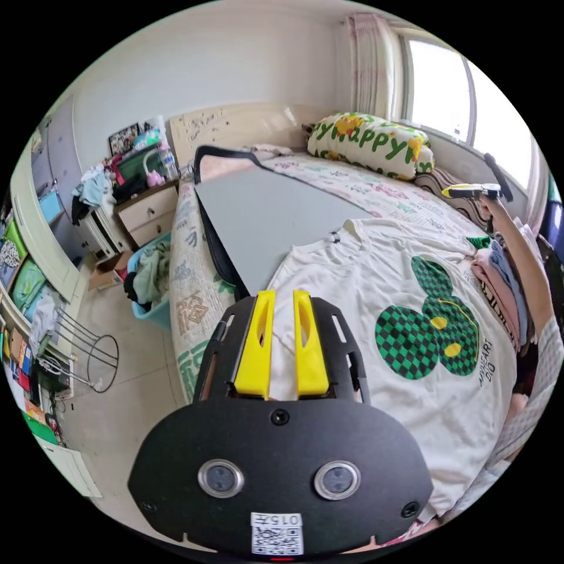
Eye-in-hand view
**Give me the direct distance from the spot at pixel (179, 256) to the spot at pixel (149, 342). Use centimeters.**
67 cm.

**How far off is the spot at pixel (149, 342) from whoever took this picture (centimeters)?**
71 cm.

**Can you tell if the spot at pixel (232, 382) is more than 14 cm away from the camera? Reply YES or NO.**
NO.

**Distance between the spot at pixel (245, 372) and the spot at pixel (274, 373) please
Use centimeters.**
15 cm.

**Camera distance of the spot at pixel (421, 318) (centimeters)?**
23 cm.

**Estimate how far from the lens the spot at pixel (274, 373) is. Use centimeters.**
20 cm.

